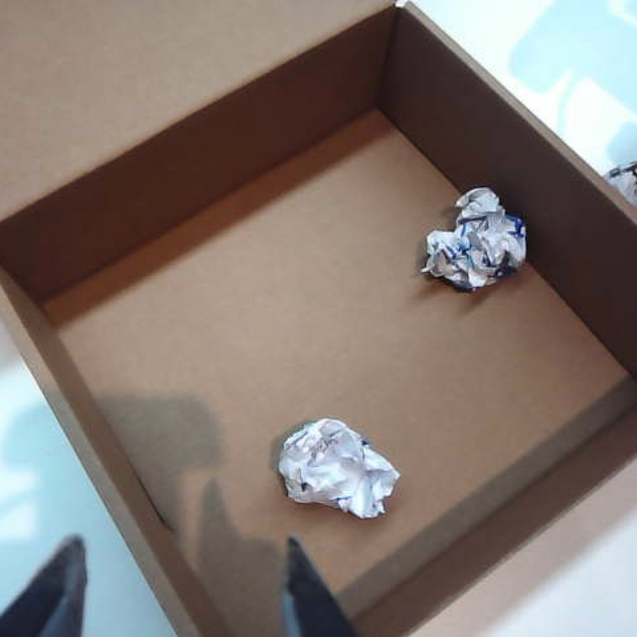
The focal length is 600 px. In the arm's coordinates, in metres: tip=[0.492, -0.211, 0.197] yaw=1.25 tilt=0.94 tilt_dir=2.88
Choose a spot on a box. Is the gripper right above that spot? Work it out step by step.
Box: pixel (199, 191)
Where the gripper would land: (248, 585)
Offset right in the picture ≈ -0.023 m
Offset up in the picture ≈ 0.163 m
Picture right, in the arm's axes = (cos(yaw), sin(yaw)) = (cos(1.25), sin(1.25)) = (0.315, 0.949)
Picture up, in the arm's axes = (-sin(yaw), cos(yaw)) = (-0.949, 0.315)
Move = offset right × picture right + offset up × picture up = -0.023 × (0.315, 0.949) + 0.163 × (-0.949, 0.315) = (-0.162, 0.030) m
New position = tip + move = (0.492, -0.211) + (-0.162, 0.030) = (0.330, -0.181) m
Distance to move = √((-0.162)² + 0.030²) = 0.165 m
Lined up (within 0.02 m)? 0.165 ≥ 0.02, so no
